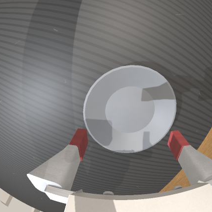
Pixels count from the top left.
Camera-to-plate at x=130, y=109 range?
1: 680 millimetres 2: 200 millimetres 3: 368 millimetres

2

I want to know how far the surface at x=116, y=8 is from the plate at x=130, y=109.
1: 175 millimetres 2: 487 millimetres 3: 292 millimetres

1

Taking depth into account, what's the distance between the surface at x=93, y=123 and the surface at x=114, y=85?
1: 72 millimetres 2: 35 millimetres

1

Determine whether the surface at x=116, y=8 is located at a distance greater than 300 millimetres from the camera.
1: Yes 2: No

2

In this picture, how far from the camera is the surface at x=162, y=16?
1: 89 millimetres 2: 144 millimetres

2

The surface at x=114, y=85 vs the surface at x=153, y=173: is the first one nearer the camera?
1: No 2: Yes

2

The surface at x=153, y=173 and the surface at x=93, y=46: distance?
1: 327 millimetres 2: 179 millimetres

1

